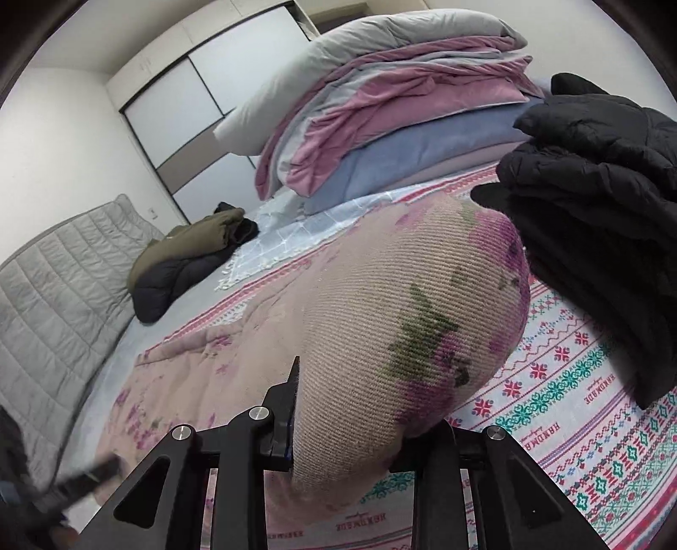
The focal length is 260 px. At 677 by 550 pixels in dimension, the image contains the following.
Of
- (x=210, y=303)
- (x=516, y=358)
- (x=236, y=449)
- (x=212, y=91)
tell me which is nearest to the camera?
(x=236, y=449)

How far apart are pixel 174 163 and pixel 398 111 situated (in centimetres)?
199.6

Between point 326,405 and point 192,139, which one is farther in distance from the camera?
point 192,139

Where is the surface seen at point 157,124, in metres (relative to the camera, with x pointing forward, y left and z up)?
(1.391, 1.498, 1.405)

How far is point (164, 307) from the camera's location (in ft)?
2.403

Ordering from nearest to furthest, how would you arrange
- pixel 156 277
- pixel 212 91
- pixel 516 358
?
pixel 516 358 → pixel 156 277 → pixel 212 91

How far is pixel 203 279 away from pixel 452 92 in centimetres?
86.3

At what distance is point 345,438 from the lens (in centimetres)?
6.2

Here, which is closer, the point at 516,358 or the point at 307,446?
the point at 307,446

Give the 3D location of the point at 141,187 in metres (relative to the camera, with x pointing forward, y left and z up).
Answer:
(1.388, 1.468, 0.800)

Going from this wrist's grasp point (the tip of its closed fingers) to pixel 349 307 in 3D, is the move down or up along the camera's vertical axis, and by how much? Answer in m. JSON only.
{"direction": "up", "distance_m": 0.034}

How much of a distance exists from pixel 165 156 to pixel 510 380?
241.7 cm

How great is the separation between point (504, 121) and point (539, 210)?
1.450 feet

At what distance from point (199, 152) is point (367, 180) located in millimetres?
1831

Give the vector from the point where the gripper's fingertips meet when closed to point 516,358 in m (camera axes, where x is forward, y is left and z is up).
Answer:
(0.042, -0.141, -0.014)

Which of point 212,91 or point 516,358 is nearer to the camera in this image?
point 516,358

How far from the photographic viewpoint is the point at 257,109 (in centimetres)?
45.9

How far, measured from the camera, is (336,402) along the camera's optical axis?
6.3cm

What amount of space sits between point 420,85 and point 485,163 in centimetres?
23.4

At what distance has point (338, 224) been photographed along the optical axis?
0.554 meters

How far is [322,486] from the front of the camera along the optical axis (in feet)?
0.220

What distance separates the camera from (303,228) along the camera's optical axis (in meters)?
0.604

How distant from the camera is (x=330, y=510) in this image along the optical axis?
79 mm

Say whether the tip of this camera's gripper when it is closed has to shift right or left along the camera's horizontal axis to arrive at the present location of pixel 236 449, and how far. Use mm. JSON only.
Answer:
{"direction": "left", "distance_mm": 31}

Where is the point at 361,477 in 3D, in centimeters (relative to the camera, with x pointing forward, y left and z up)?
(6.6, -0.7, -5.6)

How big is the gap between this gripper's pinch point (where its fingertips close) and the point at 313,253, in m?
0.393

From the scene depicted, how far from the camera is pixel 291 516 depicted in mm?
84
